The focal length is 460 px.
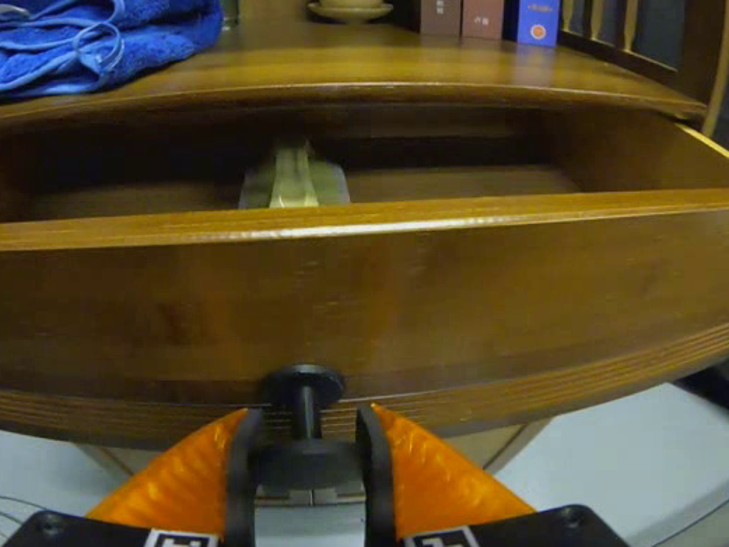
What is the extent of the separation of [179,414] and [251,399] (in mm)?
28

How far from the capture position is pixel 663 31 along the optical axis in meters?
0.24

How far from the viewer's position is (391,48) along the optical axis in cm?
27.6

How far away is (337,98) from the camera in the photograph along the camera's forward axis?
201 mm

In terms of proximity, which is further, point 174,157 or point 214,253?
point 174,157

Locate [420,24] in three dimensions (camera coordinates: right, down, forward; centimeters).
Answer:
(5.4, -24.0, 33.4)

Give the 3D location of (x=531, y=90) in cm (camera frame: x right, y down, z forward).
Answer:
(8.6, -10.2, 20.2)

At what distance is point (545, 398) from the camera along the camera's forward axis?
165mm

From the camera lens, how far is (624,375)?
0.561 ft

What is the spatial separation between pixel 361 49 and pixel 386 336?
0.757 ft

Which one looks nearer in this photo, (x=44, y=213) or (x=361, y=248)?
(x=361, y=248)

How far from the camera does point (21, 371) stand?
0.13m

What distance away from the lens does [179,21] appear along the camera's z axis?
0.26 meters

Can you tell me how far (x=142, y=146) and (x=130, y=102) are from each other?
0.571 feet

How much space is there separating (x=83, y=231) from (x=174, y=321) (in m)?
0.04

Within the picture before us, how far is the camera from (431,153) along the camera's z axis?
0.35m

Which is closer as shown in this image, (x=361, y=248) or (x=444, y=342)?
(x=361, y=248)
